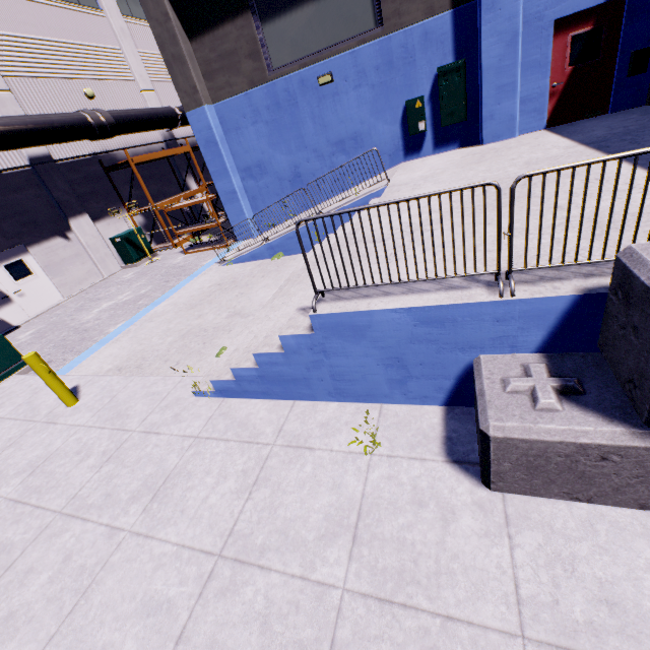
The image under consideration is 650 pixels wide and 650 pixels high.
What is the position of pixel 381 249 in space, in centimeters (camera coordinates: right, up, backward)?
(84, 113, -484)

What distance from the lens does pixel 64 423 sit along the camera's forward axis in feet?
18.8

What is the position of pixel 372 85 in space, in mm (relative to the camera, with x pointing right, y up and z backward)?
(1522, 7710, -10477)

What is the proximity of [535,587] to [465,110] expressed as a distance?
38.6 ft

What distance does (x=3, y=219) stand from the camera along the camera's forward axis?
12297 mm

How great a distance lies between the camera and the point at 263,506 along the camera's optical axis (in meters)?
3.40

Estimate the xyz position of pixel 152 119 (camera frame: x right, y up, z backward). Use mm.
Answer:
(-8947, 10689, -16891)

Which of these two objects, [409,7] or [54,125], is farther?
[54,125]

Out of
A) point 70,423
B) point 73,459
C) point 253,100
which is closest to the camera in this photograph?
point 73,459

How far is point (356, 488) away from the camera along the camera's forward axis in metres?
3.30

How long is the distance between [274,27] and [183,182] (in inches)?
487

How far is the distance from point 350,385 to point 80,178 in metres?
17.5

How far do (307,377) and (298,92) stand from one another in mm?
11104

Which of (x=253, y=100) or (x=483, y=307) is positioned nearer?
(x=483, y=307)

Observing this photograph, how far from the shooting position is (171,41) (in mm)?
10977

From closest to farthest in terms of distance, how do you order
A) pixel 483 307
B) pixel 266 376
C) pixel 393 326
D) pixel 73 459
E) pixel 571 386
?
pixel 571 386 < pixel 483 307 < pixel 393 326 < pixel 266 376 < pixel 73 459

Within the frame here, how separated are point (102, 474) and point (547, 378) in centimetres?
541

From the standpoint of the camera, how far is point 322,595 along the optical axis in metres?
2.62

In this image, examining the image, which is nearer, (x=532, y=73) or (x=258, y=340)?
(x=258, y=340)

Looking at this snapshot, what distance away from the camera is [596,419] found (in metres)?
2.37

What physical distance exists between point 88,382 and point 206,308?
313 centimetres

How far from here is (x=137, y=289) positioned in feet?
40.7

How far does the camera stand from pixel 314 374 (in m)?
4.22
